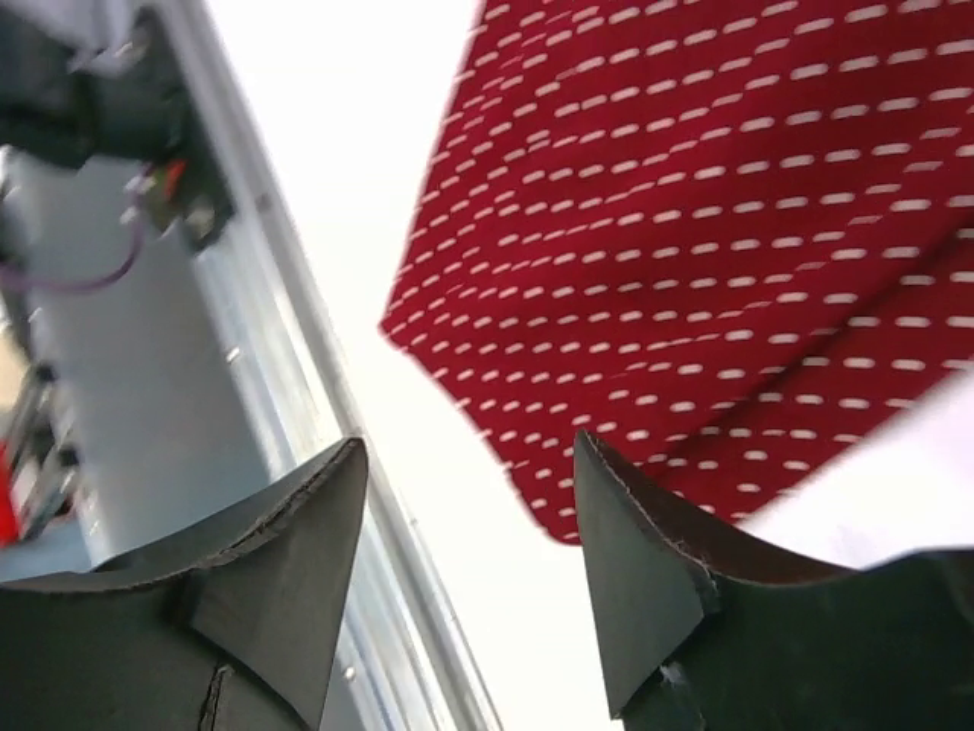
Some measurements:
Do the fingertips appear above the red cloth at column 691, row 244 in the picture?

No.

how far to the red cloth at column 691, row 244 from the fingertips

About 11.1 cm from the red cloth at column 691, row 244.

